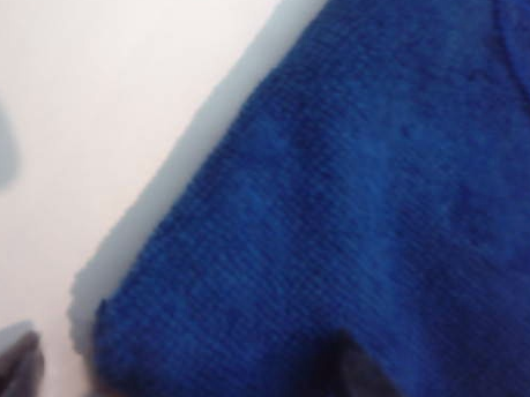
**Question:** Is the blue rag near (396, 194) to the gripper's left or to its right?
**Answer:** Measured against the claw, the blue rag near (396, 194) lies right.

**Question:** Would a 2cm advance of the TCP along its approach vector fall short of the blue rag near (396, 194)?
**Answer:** yes

